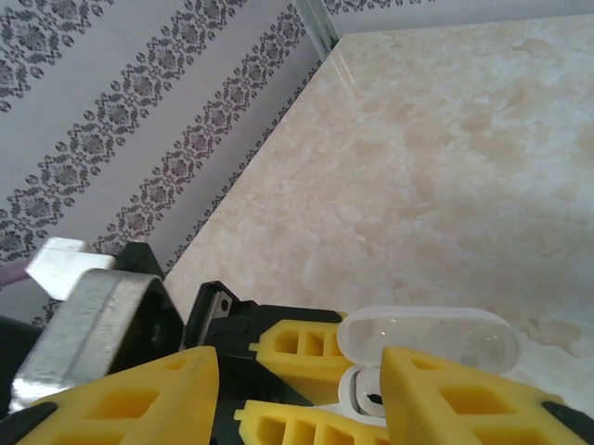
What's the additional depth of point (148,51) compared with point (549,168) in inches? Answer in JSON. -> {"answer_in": 6.7}
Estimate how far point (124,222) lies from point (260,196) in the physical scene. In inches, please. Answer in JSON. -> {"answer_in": 9.2}
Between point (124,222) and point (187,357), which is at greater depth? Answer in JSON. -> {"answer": "point (124,222)"}
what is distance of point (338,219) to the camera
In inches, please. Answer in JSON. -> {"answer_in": 19.8}
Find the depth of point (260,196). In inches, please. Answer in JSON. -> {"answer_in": 24.1}
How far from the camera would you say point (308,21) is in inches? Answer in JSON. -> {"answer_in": 29.7}
